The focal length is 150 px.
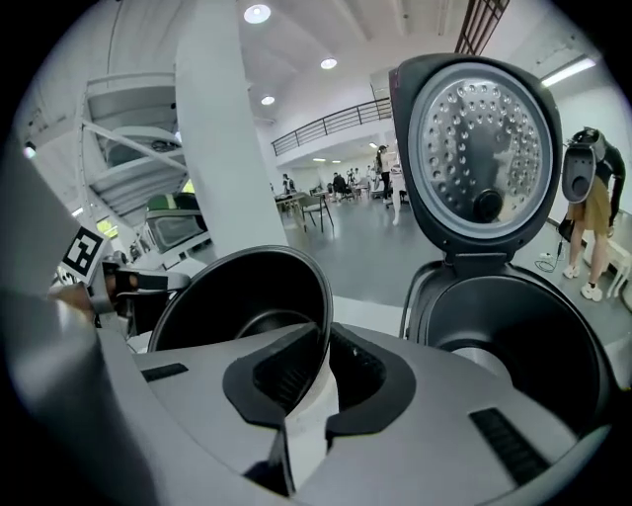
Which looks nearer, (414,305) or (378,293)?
(414,305)

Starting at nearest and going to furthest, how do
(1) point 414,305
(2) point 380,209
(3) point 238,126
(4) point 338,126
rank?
(1) point 414,305 → (3) point 238,126 → (2) point 380,209 → (4) point 338,126

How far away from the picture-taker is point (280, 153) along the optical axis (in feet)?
18.94

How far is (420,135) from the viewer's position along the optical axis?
0.13m

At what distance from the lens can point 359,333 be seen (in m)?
0.09

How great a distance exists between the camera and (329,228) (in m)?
2.85

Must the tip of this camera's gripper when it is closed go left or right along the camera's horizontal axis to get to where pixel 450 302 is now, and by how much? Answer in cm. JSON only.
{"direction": "right", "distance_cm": 15.7}

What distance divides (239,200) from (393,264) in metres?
1.48

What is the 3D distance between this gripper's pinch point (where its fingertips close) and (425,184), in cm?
19.8

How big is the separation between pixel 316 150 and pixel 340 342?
6.58 meters

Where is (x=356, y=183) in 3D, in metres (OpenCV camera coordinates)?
(1.197, -2.424, 4.955)

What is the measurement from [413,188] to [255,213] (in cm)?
56.0

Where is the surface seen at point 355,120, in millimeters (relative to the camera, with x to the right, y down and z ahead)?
(1149, -4628, 4170)

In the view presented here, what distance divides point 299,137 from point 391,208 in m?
4.89

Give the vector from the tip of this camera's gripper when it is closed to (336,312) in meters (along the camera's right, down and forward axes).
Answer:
(0.043, 0.116, 0.286)

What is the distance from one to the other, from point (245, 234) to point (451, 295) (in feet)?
2.02

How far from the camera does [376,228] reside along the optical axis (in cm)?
234.6

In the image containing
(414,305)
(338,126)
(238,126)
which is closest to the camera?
(414,305)

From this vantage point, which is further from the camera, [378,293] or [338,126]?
[338,126]

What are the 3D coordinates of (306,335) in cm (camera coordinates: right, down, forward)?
(-1.1, 5.6, 9.0)

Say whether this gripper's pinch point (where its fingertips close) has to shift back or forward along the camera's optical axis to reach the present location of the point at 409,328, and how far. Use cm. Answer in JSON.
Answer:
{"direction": "forward", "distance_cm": 2.3}

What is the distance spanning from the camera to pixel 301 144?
5306 mm

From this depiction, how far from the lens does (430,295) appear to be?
0.505 feet

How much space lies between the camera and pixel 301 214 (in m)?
2.77

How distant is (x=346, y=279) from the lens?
4.850 ft

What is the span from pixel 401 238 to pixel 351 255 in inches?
29.30
